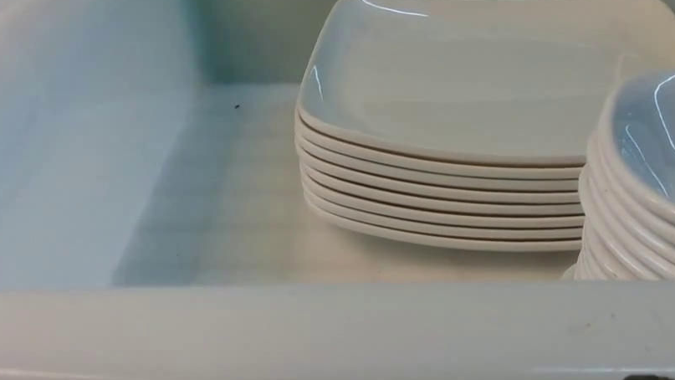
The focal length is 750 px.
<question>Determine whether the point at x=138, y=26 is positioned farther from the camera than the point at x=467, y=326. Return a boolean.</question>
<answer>true</answer>
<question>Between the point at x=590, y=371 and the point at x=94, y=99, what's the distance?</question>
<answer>about 13.1 inches</answer>
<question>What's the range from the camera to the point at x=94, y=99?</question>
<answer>about 15.9 inches</answer>
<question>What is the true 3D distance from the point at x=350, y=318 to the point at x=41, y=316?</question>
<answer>about 2.4 inches</answer>
